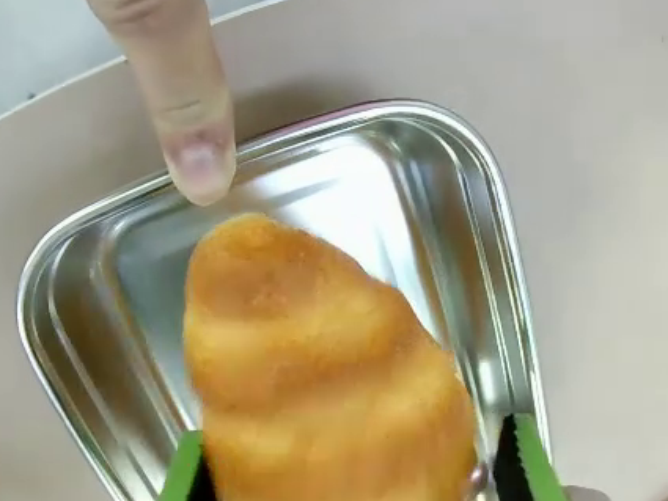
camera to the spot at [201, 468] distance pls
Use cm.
12.1

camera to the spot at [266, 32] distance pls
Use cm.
16.8

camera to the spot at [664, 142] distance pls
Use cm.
20.4

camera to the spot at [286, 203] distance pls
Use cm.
18.2

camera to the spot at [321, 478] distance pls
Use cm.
9.9

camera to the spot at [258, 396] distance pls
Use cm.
10.0

